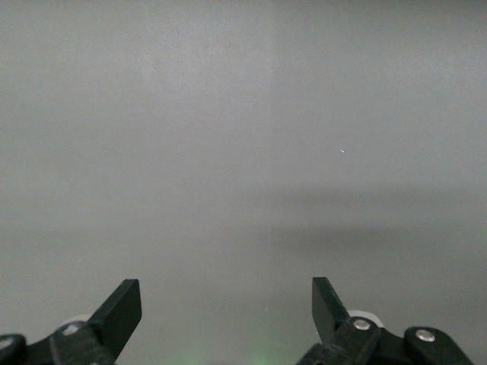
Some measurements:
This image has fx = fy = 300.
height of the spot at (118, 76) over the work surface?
It's 0.0 centimeters up.
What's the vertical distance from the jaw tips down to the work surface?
The tips are 37.7 centimeters up.
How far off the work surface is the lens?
It's 52.2 centimeters up.
